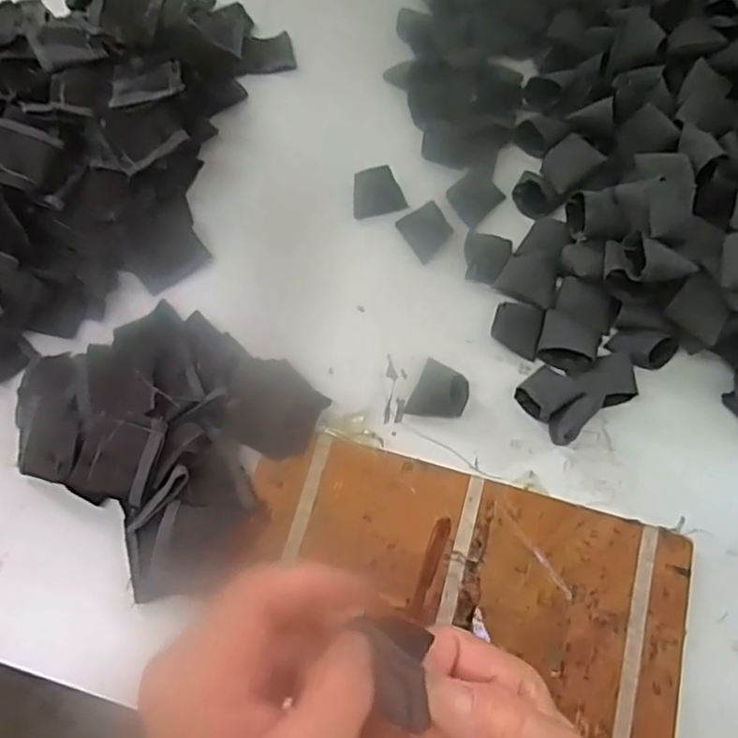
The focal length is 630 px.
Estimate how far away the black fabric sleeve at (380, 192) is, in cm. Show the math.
Endpoints: (353, 213), (405, 200)
Actual span ~ 4.3 cm
Apparent span = sqrt((405 - 353)**2 + (213 - 200)**2) = 54 px
Depth = focal length * actual span / apparent span = 630 * 4.3 / 54 = 50.2 cm
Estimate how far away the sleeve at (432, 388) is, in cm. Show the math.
Endpoints: (432, 358), (406, 414)
Actual span ~ 4.3 cm
Apparent span = sqrt((432 - 406)**2 + (414 - 358)**2) = 62 px
Depth = focal length * actual span / apparent span = 630 * 4.3 / 62 = 43.7 cm
